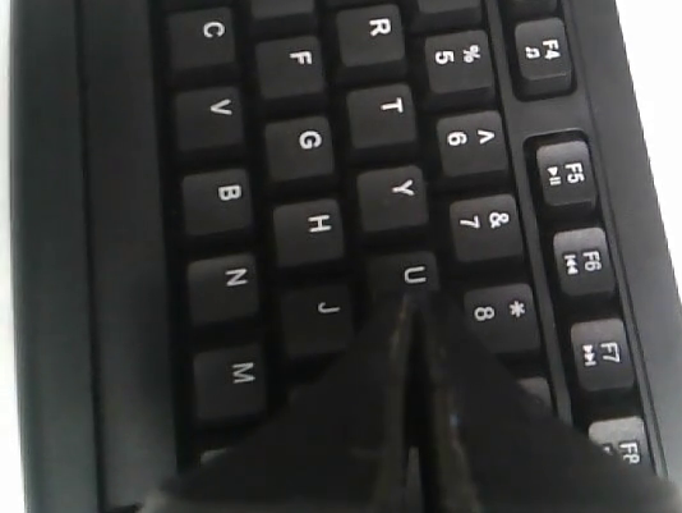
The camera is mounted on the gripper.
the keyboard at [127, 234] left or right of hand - left
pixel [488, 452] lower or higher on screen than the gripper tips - lower
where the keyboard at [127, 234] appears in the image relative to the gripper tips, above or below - above
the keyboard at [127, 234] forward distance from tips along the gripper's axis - 1.0in
